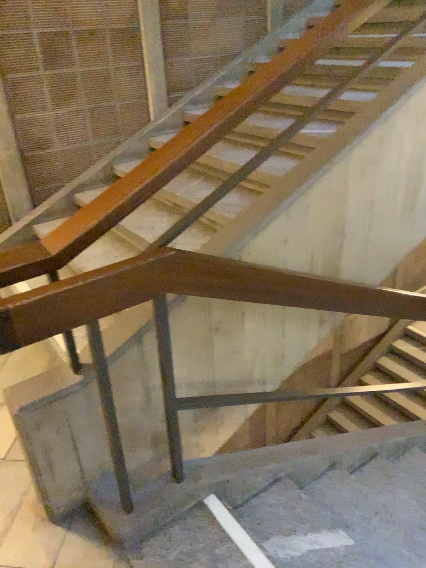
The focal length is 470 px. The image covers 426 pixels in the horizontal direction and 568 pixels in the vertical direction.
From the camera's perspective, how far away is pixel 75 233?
4.22ft

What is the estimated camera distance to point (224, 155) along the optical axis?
9.59 ft

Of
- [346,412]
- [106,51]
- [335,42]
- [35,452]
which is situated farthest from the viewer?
[106,51]

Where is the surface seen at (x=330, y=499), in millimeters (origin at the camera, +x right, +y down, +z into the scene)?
(480, 897, 1907)

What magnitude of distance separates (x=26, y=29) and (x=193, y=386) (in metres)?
2.63

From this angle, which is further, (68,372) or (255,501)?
(255,501)

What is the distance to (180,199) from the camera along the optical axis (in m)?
2.96

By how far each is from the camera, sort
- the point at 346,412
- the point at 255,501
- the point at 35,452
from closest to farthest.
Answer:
1. the point at 35,452
2. the point at 255,501
3. the point at 346,412

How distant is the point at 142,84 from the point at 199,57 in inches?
22.4

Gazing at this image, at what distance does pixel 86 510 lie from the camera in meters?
1.60

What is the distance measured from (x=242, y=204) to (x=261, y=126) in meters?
0.73

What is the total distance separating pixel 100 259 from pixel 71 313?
1707mm

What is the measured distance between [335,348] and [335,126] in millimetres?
1285

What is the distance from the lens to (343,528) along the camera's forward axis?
178 cm

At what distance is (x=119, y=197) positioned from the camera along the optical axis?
1319 millimetres

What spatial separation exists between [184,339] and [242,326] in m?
0.25

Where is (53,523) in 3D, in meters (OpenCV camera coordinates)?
(-0.53, 0.82, 1.57)

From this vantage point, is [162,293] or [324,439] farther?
[324,439]

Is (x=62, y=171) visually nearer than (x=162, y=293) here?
No

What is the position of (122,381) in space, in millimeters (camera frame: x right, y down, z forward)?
(-292, 337, 1526)

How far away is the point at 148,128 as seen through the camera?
3.46 m

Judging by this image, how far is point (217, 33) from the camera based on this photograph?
3.83 m

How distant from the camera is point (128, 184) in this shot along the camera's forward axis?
4.41 feet
